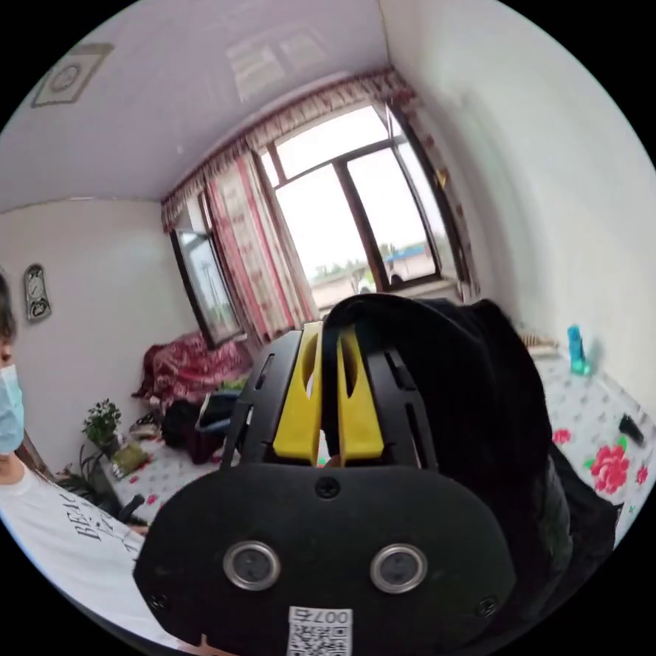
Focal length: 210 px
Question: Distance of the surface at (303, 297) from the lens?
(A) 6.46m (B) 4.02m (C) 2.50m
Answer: C

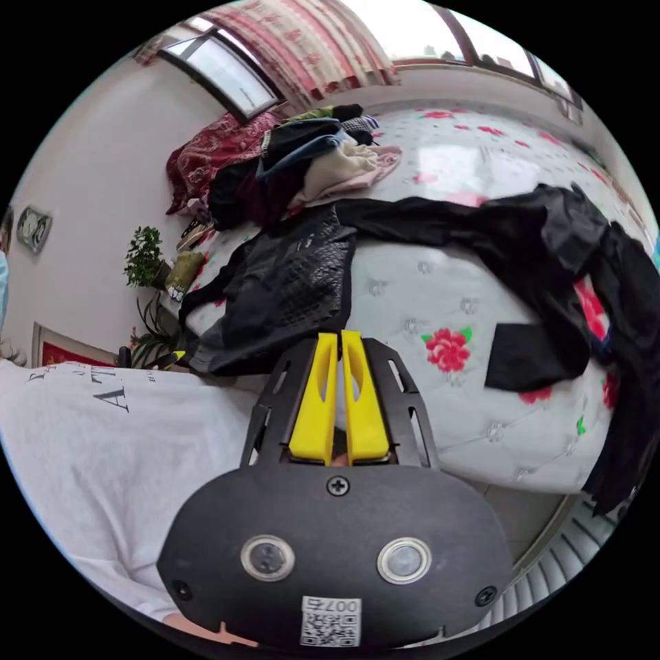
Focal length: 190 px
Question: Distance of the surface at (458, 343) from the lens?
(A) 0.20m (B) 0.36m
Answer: B

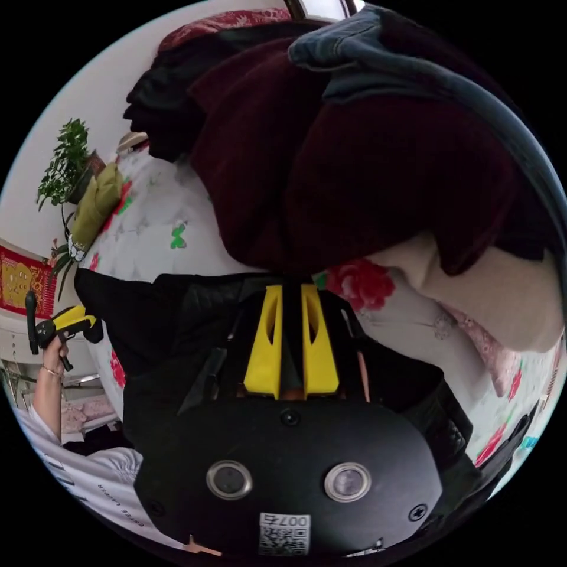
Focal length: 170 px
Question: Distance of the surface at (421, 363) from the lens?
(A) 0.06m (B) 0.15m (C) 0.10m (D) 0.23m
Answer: B

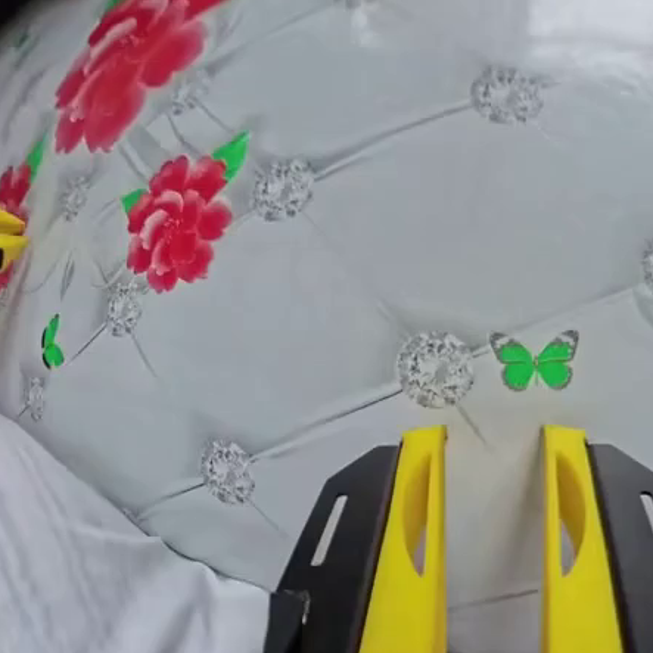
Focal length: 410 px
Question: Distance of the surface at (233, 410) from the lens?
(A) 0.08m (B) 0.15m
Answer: B

